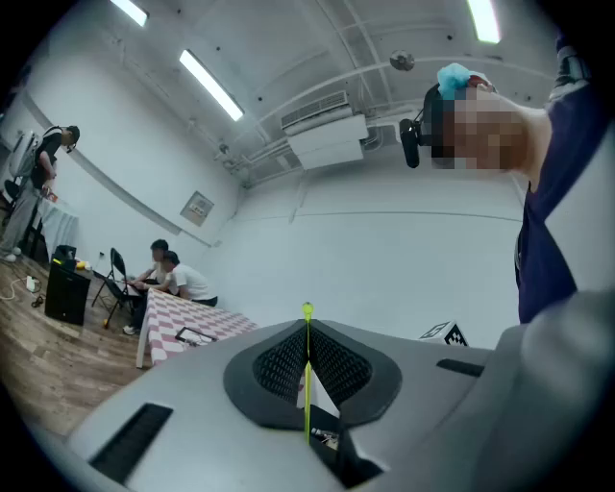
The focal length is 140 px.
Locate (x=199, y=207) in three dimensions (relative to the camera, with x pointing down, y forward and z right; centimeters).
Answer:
(-77.4, 237.1, -205.9)

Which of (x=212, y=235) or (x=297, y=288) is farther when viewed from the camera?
(x=212, y=235)

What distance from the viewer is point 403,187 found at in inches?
50.67

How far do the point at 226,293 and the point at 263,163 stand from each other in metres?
2.325

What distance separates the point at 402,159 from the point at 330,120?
39.53 inches

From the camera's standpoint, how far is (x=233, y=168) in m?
2.625

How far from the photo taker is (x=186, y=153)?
78.03 inches

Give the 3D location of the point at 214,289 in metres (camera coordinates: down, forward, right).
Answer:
(0.527, 1.587, -1.136)

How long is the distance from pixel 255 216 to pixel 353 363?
8.236 feet

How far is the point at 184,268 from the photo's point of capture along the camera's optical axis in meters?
1.321

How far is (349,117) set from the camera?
1.179 m

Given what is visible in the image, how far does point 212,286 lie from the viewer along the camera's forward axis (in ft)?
5.201

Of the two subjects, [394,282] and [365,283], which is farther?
[365,283]

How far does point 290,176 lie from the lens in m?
2.436

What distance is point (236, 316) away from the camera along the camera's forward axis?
1336 millimetres

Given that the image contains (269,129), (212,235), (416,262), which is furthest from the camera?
(212,235)

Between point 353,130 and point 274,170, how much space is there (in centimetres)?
171.8

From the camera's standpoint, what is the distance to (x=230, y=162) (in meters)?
2.504

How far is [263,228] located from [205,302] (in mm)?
1244

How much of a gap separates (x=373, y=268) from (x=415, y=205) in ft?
2.442

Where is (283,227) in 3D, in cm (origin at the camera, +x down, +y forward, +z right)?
(-25.9, 185.1, -29.3)

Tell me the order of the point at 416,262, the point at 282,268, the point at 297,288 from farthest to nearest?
the point at 282,268 > the point at 297,288 > the point at 416,262

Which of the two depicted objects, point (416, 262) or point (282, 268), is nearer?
point (416, 262)
